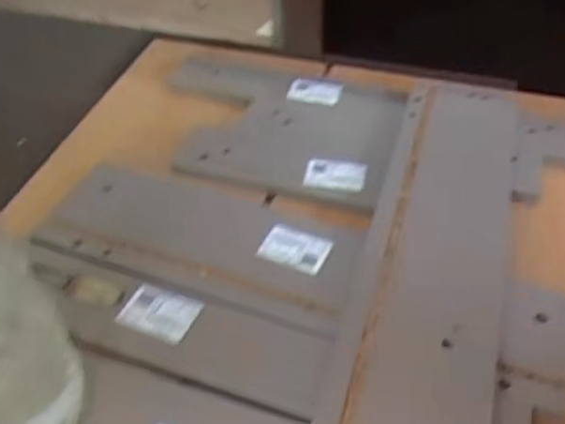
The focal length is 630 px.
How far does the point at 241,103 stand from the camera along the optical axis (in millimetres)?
759

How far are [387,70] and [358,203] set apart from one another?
293 millimetres

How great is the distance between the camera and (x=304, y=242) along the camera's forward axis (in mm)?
579

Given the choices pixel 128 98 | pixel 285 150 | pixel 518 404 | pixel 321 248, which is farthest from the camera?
pixel 128 98

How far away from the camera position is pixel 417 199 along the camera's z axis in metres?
0.605

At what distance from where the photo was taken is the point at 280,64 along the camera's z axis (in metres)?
0.811

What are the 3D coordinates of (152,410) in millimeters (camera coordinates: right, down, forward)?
(-95, 145, 461)

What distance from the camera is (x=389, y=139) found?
689 millimetres

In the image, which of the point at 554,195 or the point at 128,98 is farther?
the point at 128,98

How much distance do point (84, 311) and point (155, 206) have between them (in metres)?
0.131

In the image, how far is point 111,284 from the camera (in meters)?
0.547

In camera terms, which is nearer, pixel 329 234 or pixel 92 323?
pixel 92 323

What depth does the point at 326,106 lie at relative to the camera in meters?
0.731

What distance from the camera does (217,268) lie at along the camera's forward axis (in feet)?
1.786

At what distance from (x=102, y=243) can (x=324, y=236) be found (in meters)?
0.206

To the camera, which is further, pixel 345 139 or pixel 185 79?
pixel 185 79

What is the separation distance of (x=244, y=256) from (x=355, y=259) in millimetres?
100

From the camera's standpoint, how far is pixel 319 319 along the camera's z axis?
51.4cm

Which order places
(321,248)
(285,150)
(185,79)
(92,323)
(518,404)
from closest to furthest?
(518,404)
(92,323)
(321,248)
(285,150)
(185,79)

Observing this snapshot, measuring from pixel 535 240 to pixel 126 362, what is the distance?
38.0 centimetres

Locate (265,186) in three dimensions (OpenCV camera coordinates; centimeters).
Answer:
(-1.7, -2.6, 64.1)

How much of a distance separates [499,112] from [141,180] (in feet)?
1.368

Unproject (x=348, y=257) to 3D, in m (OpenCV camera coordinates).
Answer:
(0.059, 0.041, 0.559)
